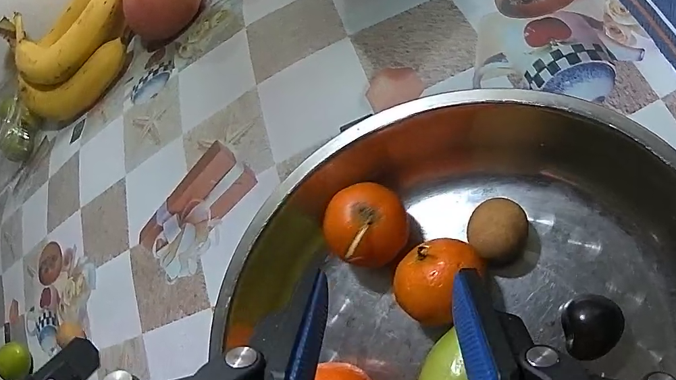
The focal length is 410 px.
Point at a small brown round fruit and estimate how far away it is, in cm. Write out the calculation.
Location: (498, 223)
Edges: (481, 255), (515, 204)
Size in pixels = sqrt((515 - 481)**2 + (255 - 204)**2) = 61 px
Real size ~ 2.5 cm
Depth = focal length * real size / size in pixels = 410 * 2.5 / 61 = 16.8 cm
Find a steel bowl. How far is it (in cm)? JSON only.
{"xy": [626, 223], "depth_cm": 15.9}
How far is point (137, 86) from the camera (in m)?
0.307
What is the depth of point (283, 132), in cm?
23.5
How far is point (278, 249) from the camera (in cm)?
18.6
